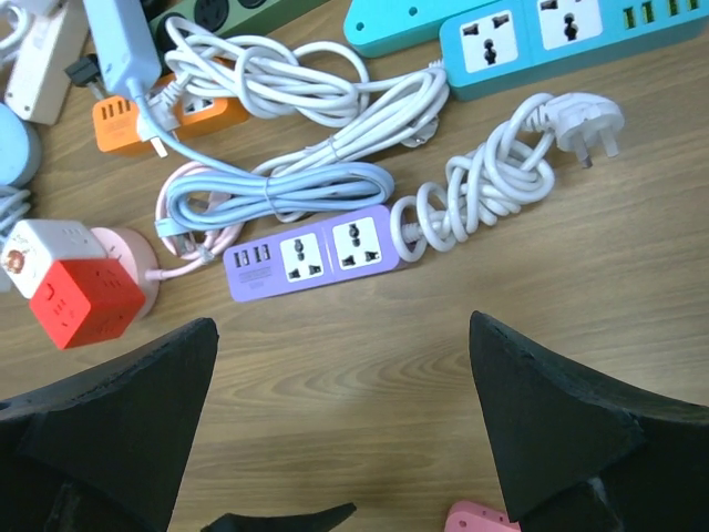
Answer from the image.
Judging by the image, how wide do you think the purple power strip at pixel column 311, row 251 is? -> In reality, the purple power strip at pixel column 311, row 251 is 47 millimetres wide.
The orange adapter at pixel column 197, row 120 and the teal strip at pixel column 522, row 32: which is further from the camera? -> Comparing the teal strip at pixel column 522, row 32 and the orange adapter at pixel column 197, row 120, the more distant object is the orange adapter.
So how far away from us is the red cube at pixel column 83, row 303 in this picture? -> The camera sees the red cube at pixel column 83, row 303 at a depth of 364 millimetres.
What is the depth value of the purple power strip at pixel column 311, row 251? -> Looking through the camera, the purple power strip at pixel column 311, row 251 is about 342 millimetres away.
